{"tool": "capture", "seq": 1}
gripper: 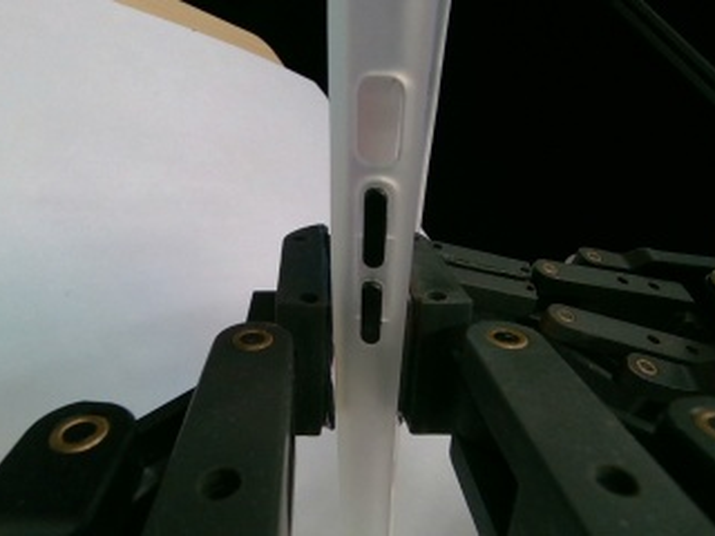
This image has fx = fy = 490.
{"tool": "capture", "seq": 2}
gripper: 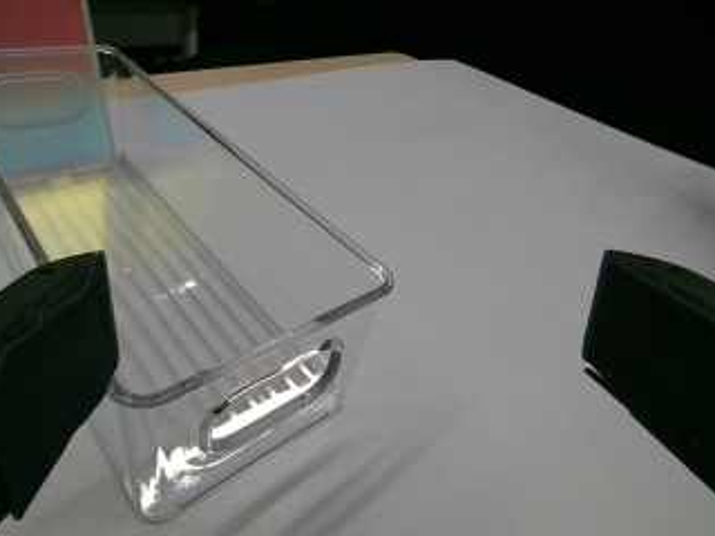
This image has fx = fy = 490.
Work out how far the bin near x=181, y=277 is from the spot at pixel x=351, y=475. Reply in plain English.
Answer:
The 3D distance between the bin near x=181, y=277 and the spot at pixel x=351, y=475 comes to 133 mm.
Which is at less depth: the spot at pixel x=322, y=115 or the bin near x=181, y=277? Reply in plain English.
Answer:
Of the spot at pixel x=322, y=115 and the bin near x=181, y=277, the camera is closer to the bin near x=181, y=277.
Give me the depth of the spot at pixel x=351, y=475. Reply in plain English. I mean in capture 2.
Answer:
Looking through the camera, the spot at pixel x=351, y=475 is about 191 mm away.
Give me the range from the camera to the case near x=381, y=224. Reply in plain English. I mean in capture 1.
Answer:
The z-distance from the camera to the case near x=381, y=224 is 74 mm.
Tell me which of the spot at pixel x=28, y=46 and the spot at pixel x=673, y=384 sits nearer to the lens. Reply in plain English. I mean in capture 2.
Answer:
Of the spot at pixel x=28, y=46 and the spot at pixel x=673, y=384, the shallower in depth is the spot at pixel x=673, y=384.
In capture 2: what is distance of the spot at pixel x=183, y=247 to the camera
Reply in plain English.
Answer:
The picture puts the spot at pixel x=183, y=247 at a depth of 270 mm.
